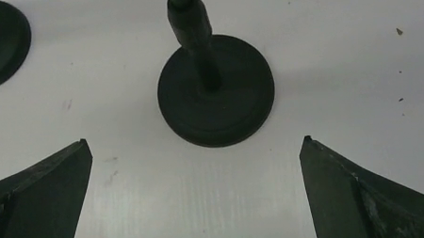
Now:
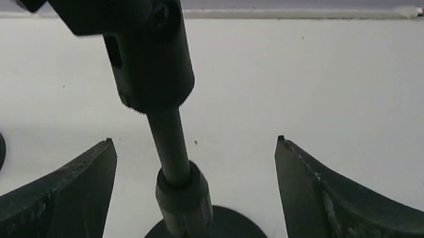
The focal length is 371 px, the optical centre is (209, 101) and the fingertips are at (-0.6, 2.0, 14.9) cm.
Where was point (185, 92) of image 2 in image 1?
out of view
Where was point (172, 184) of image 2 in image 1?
[178, 7]
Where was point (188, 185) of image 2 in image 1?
[190, 7]
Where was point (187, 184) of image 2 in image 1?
[189, 7]
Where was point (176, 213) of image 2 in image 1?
[185, 28]
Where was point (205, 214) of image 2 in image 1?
[207, 27]
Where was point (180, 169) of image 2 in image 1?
out of view
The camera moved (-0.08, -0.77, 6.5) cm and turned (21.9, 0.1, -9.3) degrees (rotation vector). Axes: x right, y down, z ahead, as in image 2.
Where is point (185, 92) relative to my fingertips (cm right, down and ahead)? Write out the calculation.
Same point in image 1: out of view, so can't triangulate
Depth ≈ 11.3 cm
Right of the camera = (x - centre x) * depth / focal length = (185 - 209) * 11.3 / 371 = -0.7 cm
Down from the camera = (y - centre y) * depth / focal length = (92 - 101) * 11.3 / 371 = -0.3 cm
Offset = (right, down, depth) - fingertips = (-0.7, -0.3, 11.3) - (-0.6, 2.0, 14.9) = (-0.1, -2.3, -3.6) cm
Would the fingertips close on that exact spot? no
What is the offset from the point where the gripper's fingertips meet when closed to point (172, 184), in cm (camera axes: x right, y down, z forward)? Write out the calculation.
Same point in image 1: (178, 7)
Lens distortion: small
With the camera's turn undone = (178, 7) rotated by (-21.9, -0.1, 9.3) degrees = (182, 147)
Disparity in y = 147 - 184 = -37 px
Pixels from centre = 147 - 101 = 46 px
Depth = (focal length * move down - pixels from centre * move ahead) / disparity = (371 * (-0.77) - 46 * 6.5) / (-37) = (-285.67 - 299) / (-37) = -584.67 / (-37) = 15.8 cm
Right of the camera = (x - centre x) * depth / focal length = (172 - 209) * 15.8 / 371 = -1.6 cm
Down from the camera = (y - centre y) * depth / focal length = (184 - 101) * 15.8 / 371 = 3.5 cm
Offset = (right, down, depth) - fingertips = (-1.6, 3.5, 15.8) - (-0.6, 2.0, 14.9) = (-1.0, 1.5, 0.9) cm
Would the fingertips close on that exact spot? maybe
